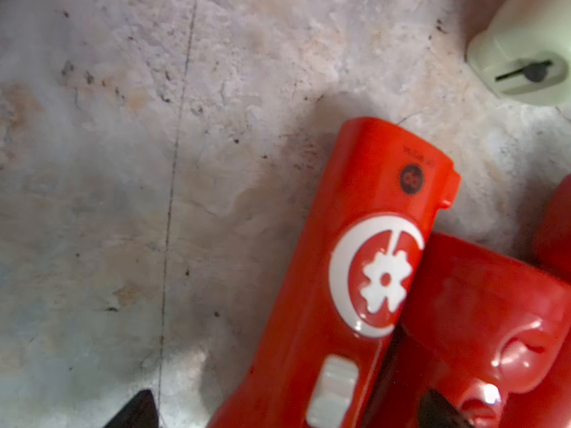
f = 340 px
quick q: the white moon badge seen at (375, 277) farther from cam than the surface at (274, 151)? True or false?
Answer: False.
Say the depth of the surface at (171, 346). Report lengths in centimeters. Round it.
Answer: 12cm.
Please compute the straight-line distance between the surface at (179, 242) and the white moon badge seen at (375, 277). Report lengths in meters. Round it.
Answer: 0.06m.
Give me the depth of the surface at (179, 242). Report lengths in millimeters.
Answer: 114mm.
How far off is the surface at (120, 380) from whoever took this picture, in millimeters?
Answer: 117mm.
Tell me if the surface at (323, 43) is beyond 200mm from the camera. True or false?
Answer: False.
